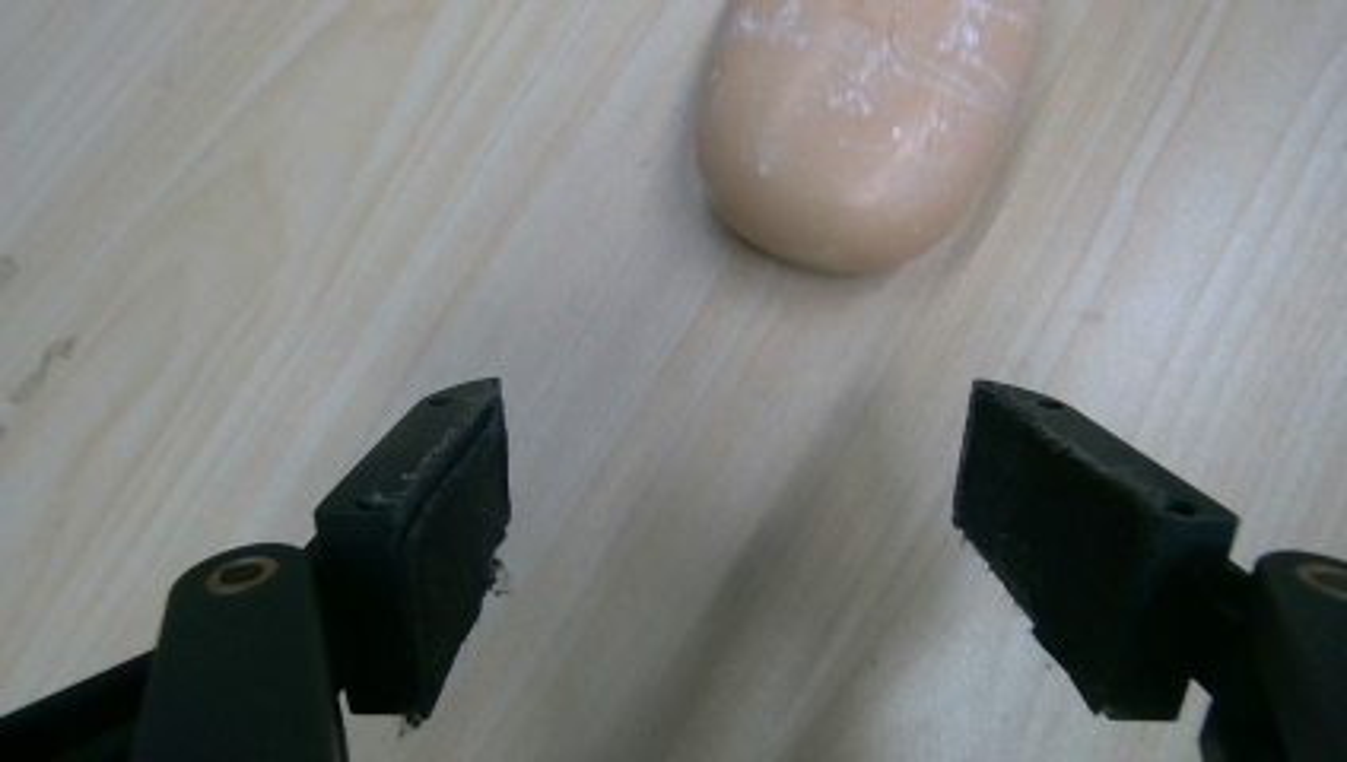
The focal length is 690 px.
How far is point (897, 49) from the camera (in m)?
0.121
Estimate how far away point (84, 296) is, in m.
0.157
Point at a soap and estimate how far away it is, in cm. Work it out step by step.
Position in the image: (865, 122)
Edges: (697, 138), (1008, 138)
Apparent size = 1008 - 697 = 311 px
Real size ≈ 5.7 cm
Depth = focal length × real size / apparent size = 690 × 5.7 / 311 = 12.6 cm
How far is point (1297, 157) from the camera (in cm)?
13.8
